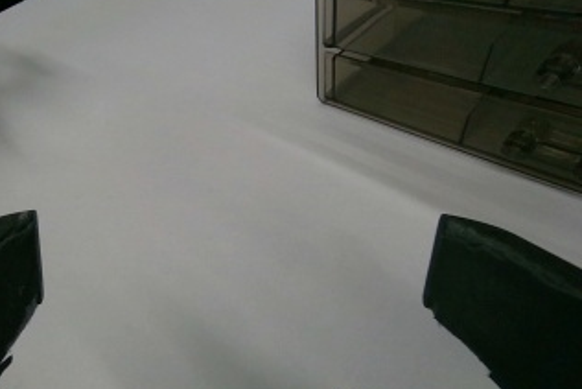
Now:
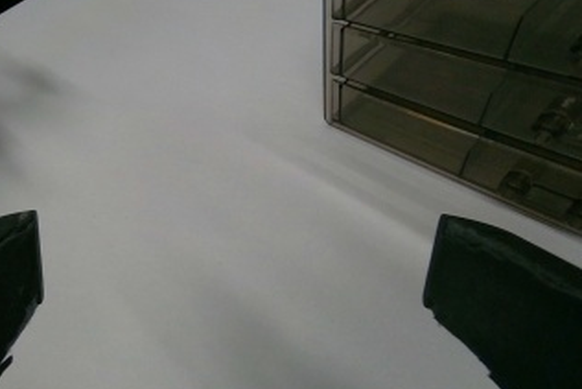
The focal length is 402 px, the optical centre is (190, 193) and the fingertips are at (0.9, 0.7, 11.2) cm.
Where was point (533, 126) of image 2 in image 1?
[538, 71]
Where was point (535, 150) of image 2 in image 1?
[538, 103]
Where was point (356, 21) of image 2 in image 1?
out of view
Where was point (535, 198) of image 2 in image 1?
[541, 156]
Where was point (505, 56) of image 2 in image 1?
[506, 0]
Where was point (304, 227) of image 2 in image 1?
[301, 203]
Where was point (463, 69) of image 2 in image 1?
[462, 21]
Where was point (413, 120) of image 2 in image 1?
[411, 87]
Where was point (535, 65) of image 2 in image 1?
[536, 6]
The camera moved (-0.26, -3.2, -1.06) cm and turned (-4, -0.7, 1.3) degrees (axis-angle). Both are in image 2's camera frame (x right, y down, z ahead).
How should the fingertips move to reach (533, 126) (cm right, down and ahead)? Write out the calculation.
In image 1: (538, 71)
Lens distortion: small
Without the rotation = (538, 71) rotated by (4, 0.7, -1.3) degrees = (552, 30)
Parallax in y = 30 - 126 = -96 px
Pixels from centre = 30 - 193 = -163 px
Depth = (focal length × move down - pixels from centre × move ahead) / parallax = (402 × (-3.2) - (-163) × (-1.06)) / (-96) = (-1286.4 - 172.78) / (-96) = -1459.18 / (-96) = 15.2 cm
Right of the camera = (x - centre x) × depth / focal length = (533 - 190) × 15.2 / 402 = 13.0 cm
Down from the camera = (y - centre y) × depth / focal length = (126 - 193) × 15.2 / 402 = -2.5 cm
From the fingertips = (right, down, depth) - fingertips = (13.0, -2.5, 15.2) - (0.9, 0.7, 11.2) = (12.1, -3.2, 4.0) cm
Between the fingers? no
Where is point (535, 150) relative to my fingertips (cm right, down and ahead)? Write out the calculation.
In image 1: (538, 103)
Lens distortion: small
Without the rotation = (538, 103) rotated by (4, 0.7, -1.3) degrees = (551, 64)
Parallax in y = 64 - 150 = -86 px
Pixels from centre = 64 - 193 = -129 px
Depth = (focal length × move down - pixels from centre × move ahead) / parallax = (402 × (-3.2) - (-129) × (-1.06)) / (-86) = (-1286.4 - 136.74) / (-86) = -1423.14 / (-86) = 16.5 cm
Right of the camera ≈ 14.3 cm
Down from the camera ≈ -1.8 cm
From the fingertips = (right, down, depth) - fingertips = (14.3, -1.8, 16.5) - (0.9, 0.7, 11.2) = (13.4, -2.5, 5.3) cm
Between the fingers? no
